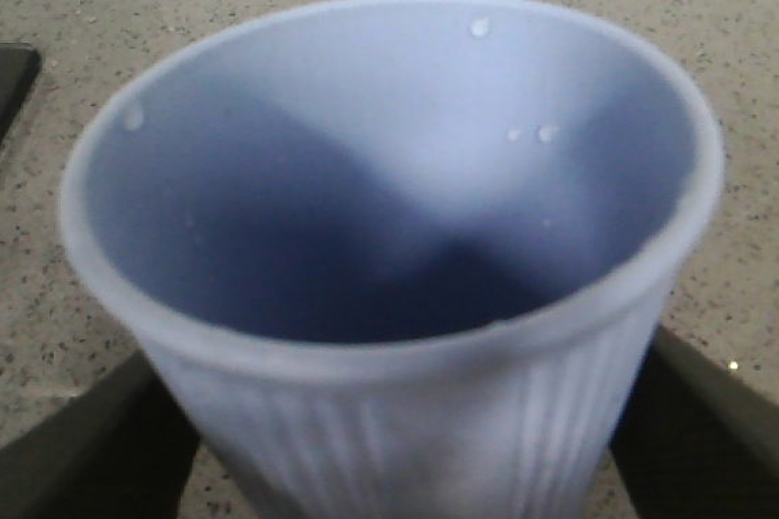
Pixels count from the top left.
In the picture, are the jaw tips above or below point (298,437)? Above
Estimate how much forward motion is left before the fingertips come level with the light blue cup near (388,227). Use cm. Approx. 2.1cm
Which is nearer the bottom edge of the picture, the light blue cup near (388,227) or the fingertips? The fingertips
